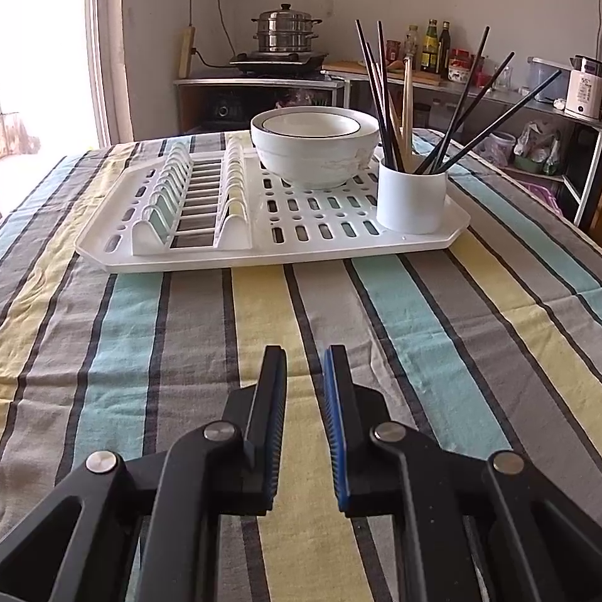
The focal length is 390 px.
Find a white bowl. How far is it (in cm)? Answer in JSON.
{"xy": [314, 147], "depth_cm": 39.1}
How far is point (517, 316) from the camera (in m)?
0.281
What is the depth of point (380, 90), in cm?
37.9
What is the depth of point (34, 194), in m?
0.470
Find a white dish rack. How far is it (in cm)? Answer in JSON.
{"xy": [182, 210], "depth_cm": 40.3}
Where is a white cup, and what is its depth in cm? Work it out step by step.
Pixel: (408, 201)
Opposite edges: (377, 196), (444, 206)
Apparent size = √((444 − 377)² + (206 − 196)²) = 68 px
Physical size ≈ 6.5 cm
Distance from the camera = focal length × physical size / apparent size = 390 × 6.5 / 68 = 37.3 cm
